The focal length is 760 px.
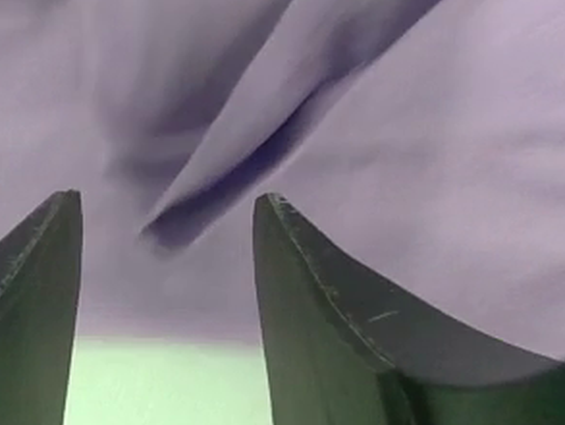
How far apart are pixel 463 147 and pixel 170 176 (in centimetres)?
9.2

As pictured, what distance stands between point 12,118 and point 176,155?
0.06m

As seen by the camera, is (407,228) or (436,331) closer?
(436,331)

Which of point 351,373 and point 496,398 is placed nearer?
point 496,398

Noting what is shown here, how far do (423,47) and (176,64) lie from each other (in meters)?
0.08

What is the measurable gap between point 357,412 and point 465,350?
0.01 meters

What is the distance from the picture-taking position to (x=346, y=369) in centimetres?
7.7

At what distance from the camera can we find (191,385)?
256 mm

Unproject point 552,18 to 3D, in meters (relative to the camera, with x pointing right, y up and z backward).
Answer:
(0.082, 0.060, -0.239)

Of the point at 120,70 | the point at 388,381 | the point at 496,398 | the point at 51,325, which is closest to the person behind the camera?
the point at 496,398

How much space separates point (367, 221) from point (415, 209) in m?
0.01

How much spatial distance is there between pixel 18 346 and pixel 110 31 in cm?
16.0

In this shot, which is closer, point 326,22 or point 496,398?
point 496,398

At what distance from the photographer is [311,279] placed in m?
0.10

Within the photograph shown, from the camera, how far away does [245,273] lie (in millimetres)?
248

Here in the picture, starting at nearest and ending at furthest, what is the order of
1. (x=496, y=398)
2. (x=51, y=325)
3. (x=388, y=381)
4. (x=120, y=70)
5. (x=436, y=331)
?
(x=496, y=398)
(x=388, y=381)
(x=436, y=331)
(x=51, y=325)
(x=120, y=70)

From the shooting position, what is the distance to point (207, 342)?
0.25 m

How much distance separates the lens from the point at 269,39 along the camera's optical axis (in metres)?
0.23

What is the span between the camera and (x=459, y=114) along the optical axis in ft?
0.80

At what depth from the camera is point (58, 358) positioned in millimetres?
122

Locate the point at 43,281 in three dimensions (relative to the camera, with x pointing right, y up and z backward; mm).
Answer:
(-34, -10, -105)

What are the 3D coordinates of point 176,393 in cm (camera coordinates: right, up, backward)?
(-3.6, -5.9, -25.6)

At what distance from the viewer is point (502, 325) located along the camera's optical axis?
255 mm
